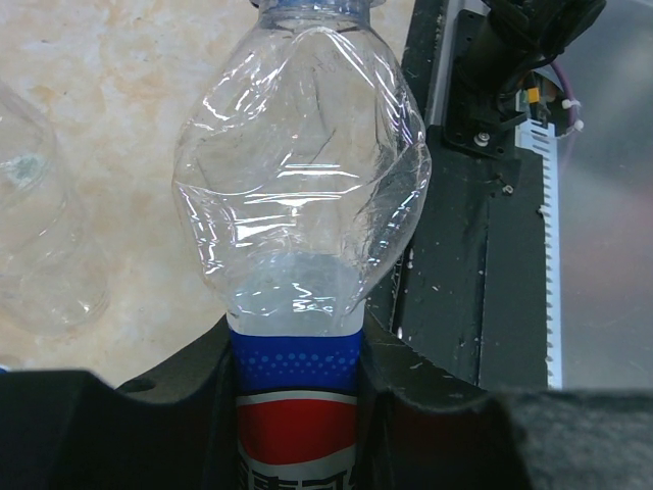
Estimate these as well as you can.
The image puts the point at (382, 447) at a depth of 79 mm.
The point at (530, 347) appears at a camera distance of 338 mm.
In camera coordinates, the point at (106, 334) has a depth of 271 mm.
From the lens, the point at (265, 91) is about 92 mm away.
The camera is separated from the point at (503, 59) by 396 mm.
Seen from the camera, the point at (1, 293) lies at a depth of 195 mm.
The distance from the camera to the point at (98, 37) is 372 mm.
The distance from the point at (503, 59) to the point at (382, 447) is 402 mm.
